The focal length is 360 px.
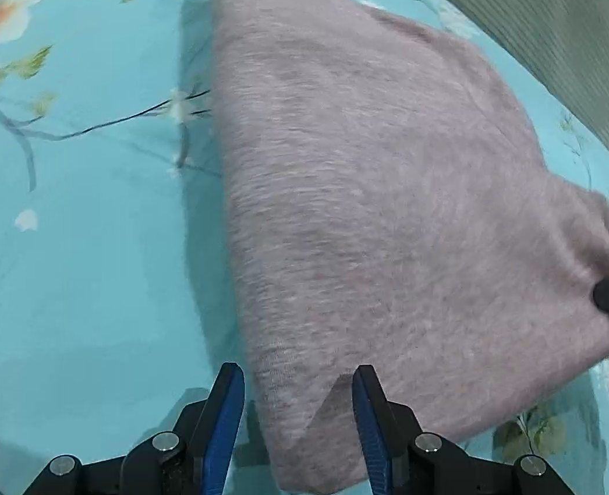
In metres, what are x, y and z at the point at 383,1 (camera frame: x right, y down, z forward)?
(0.084, -0.267, 0.314)

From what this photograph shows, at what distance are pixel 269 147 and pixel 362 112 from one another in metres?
0.06

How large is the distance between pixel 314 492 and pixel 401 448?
0.219 feet

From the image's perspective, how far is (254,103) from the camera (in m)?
0.15

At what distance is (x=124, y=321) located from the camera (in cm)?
13.8

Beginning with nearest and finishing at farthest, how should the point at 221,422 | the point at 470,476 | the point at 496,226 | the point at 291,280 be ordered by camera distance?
1. the point at 470,476
2. the point at 221,422
3. the point at 291,280
4. the point at 496,226

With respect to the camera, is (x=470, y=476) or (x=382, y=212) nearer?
(x=470, y=476)

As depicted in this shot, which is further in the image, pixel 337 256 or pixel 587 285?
pixel 587 285

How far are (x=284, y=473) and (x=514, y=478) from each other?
0.275 ft

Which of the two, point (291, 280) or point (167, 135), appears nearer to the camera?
point (291, 280)

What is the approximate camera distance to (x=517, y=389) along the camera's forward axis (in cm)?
14.3

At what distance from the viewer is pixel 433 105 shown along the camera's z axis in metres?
0.20

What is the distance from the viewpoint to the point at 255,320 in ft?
0.41

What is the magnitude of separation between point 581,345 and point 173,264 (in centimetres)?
22.7

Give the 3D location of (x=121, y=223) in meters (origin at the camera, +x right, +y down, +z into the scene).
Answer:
(-0.086, -0.013, 0.155)

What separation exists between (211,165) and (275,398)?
126 millimetres

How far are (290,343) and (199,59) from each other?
0.639 ft

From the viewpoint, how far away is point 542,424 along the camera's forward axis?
21.2 cm

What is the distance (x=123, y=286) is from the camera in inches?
5.67

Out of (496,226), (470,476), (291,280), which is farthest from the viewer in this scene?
(496,226)

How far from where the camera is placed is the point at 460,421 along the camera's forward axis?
0.13 m

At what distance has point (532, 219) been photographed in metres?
0.18

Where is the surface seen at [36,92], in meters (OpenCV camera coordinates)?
(-0.161, -0.100, 0.159)
